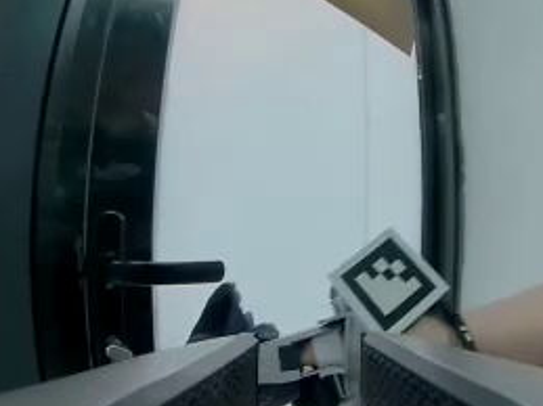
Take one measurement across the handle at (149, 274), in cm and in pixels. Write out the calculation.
Actual size ≈ 11.7 cm
Opposite edges: (107, 274), (223, 274)
Apparent size = 223 - 107 = 116 px
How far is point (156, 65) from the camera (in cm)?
33.5
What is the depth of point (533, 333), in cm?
20.0
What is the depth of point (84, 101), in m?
0.256
